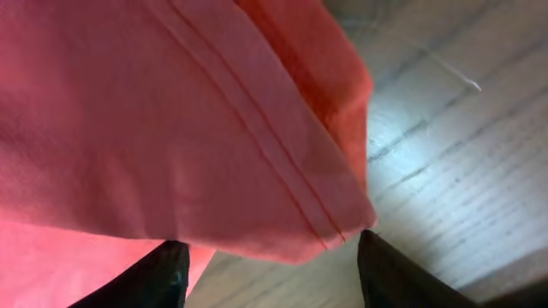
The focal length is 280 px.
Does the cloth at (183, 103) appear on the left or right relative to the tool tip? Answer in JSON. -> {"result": "left"}
